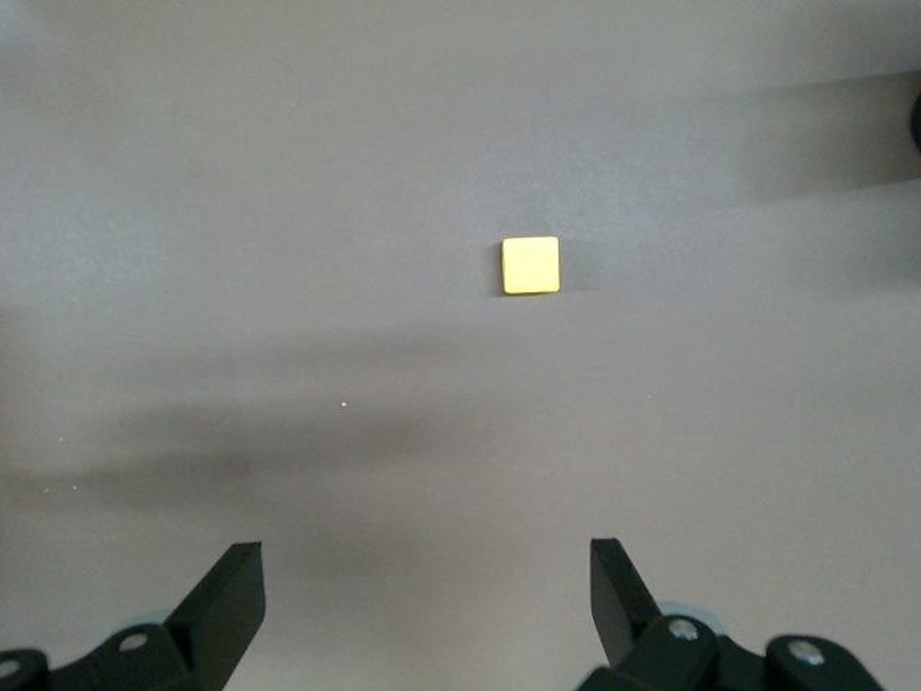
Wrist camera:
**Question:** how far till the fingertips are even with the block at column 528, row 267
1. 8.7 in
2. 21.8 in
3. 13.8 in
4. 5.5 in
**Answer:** 3

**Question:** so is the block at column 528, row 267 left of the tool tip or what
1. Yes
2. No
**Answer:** 2

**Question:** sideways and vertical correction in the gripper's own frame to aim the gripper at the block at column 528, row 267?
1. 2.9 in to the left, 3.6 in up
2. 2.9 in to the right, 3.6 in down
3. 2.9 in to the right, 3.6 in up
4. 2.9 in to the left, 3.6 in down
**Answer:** 3

